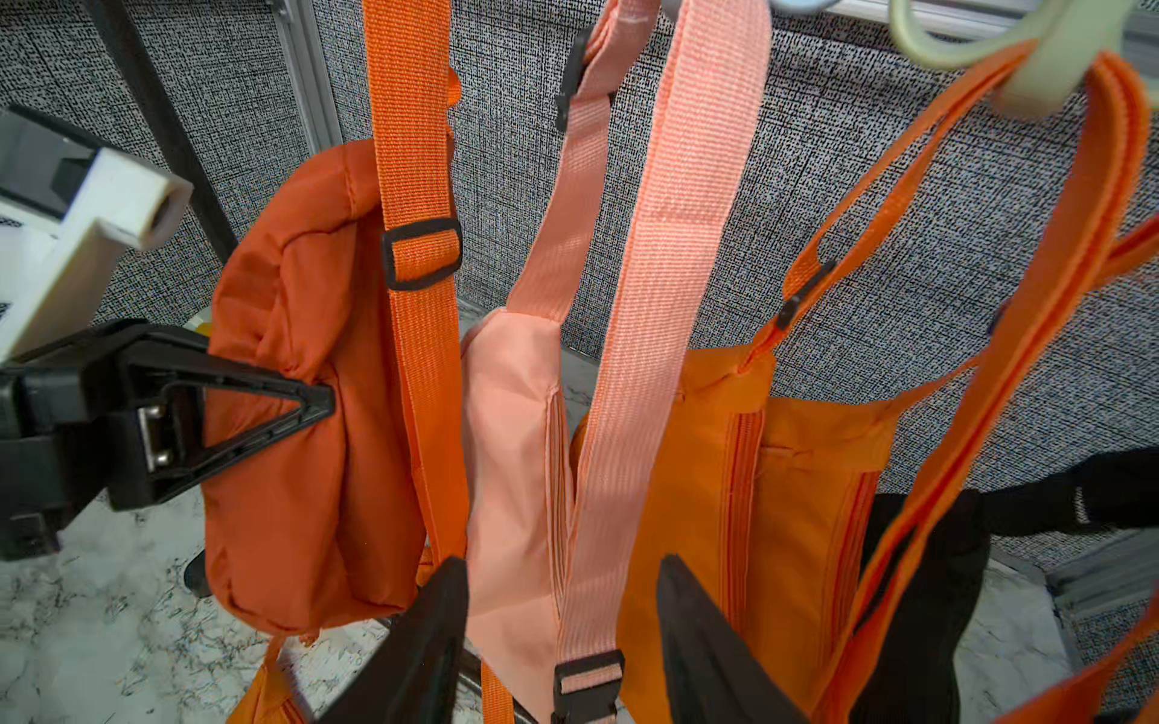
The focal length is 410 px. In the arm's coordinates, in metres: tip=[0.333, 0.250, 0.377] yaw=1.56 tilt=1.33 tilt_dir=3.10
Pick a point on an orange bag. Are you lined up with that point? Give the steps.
Orange bag: at (766, 471)
Where the gripper would land if it went straight down: (537, 710)
Error right in the image ≈ 0.122 m
Error up in the image ≈ 0.096 m
Image right, in the arm's axes = (cos(yaw), sin(yaw)) = (cos(1.56), sin(1.56)) = (0.011, 1.000)
Image up, in the arm's axes = (-sin(yaw), cos(yaw)) = (-1.000, 0.011)
Move = error right · image right + error up · image up = 0.122 · (0.011, 1.000) + 0.096 · (-1.000, 0.011) = (-0.095, 0.123) m
Target = tip + move = (0.333, 0.250) + (-0.095, 0.123) = (0.238, 0.373) m
Distance to move = √((-0.095)² + 0.123²) = 0.155 m
Lined up (within 0.02 m)? 0.155 ≥ 0.02, so no
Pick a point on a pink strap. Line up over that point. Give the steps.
Pink strap: at (710, 94)
Where the gripper would land if it went straight down: (537, 710)
Error right in the image ≈ 0.029 m
Error up in the image ≈ 0.088 m
Image right, in the arm's axes = (cos(yaw), sin(yaw)) = (cos(1.56), sin(1.56)) = (0.011, 1.000)
Image up, in the arm's axes = (-sin(yaw), cos(yaw)) = (-1.000, 0.011)
Move = error right · image right + error up · image up = 0.029 · (0.011, 1.000) + 0.088 · (-1.000, 0.011) = (-0.088, 0.030) m
Target = tip + move = (0.333, 0.250) + (-0.088, 0.030) = (0.245, 0.280) m
Distance to move = √((-0.088)² + 0.030²) = 0.093 m
Lined up already (within 0.02 m)? 0.093 ≥ 0.02, so no
